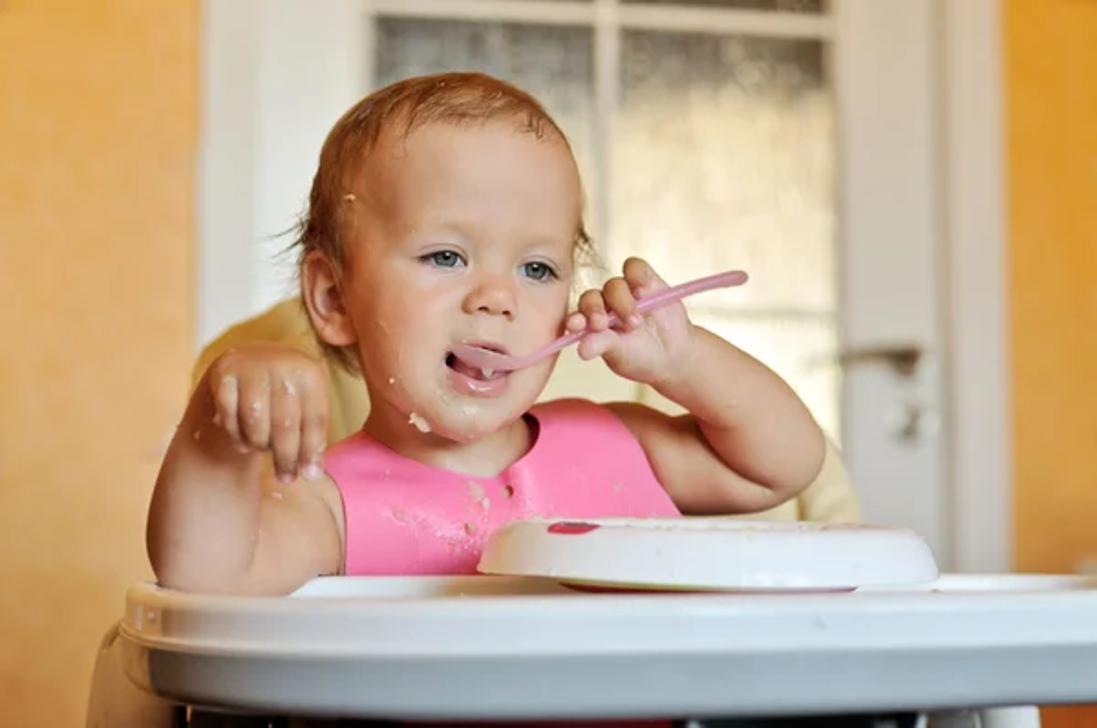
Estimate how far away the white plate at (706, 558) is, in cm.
62.0
